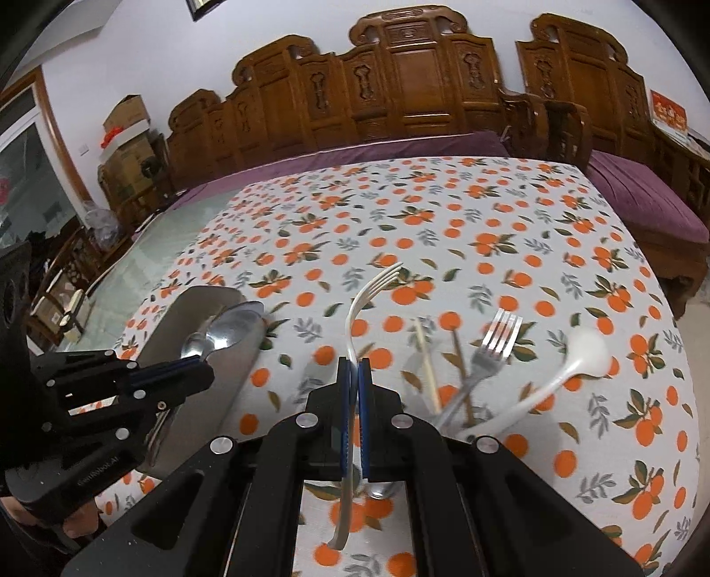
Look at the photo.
Operator: Relative to the camera, is the point at (264, 89) nearer than the point at (498, 175)?
Robot: nope
Operator: Need to know how much deeper the point at (149, 172) is than the point at (411, 463). Use m. Roughly is fine.
Robot: 1.24 meters
Operator: Given 0.4 meters, is the point at (301, 169) nearer the camera than that?
Robot: nope
Operator: Report the depth value at the point at (380, 381). Use m. Roughly is fine.
Robot: 0.22 meters
Operator: Guess how far the point at (217, 350) is from the lens. Use m. Roughly is fine.
Robot: 0.22 meters
